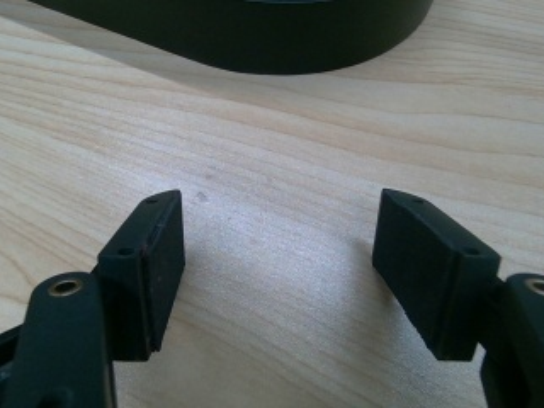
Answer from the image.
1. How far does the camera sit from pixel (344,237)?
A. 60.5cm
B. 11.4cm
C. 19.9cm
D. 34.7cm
B. 11.4cm
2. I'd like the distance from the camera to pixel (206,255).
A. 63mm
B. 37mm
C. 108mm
C. 108mm
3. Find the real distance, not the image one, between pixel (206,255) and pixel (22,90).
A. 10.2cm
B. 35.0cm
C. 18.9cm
A. 10.2cm
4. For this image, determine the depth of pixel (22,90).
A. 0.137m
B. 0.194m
A. 0.137m
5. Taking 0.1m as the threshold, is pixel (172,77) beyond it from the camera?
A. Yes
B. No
A. Yes
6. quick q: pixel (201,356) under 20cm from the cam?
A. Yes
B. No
A. Yes
